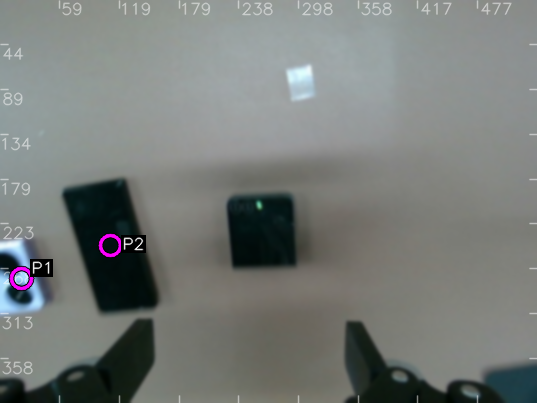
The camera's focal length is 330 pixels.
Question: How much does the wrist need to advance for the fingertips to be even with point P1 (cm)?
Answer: 20.6

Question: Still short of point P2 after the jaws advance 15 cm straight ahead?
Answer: Yep.

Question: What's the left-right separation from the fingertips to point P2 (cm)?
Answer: 17.3 to the left

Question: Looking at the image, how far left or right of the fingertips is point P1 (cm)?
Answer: 28.0 to the left

